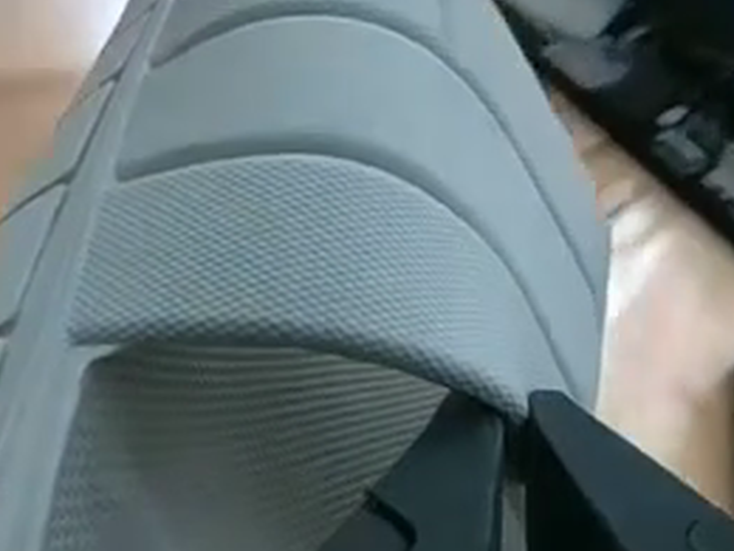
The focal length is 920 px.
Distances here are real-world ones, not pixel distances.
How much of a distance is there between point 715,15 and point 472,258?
0.615 meters

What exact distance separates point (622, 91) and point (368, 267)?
64.9 cm

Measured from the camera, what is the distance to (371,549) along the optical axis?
0.219ft

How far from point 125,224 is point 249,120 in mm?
22

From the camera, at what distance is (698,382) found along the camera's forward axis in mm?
501

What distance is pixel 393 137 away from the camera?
123mm

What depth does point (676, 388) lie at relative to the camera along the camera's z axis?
48.1 centimetres

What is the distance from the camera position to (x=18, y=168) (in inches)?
12.62

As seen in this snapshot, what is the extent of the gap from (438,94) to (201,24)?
3.9 cm

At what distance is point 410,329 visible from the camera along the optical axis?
0.103 meters

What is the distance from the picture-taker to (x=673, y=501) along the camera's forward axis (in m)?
0.074

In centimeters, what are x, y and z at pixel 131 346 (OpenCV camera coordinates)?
(-2.8, 0.8, 11.0)

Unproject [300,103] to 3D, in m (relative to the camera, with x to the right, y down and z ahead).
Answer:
(-0.009, -0.023, 0.124)

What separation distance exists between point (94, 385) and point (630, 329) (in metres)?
0.430

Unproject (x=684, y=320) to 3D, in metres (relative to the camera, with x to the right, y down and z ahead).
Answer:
(0.196, 0.028, 0.552)

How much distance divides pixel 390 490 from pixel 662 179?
674 mm

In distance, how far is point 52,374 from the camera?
0.350 ft

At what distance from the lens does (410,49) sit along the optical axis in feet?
0.455

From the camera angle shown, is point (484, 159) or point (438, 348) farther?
point (484, 159)
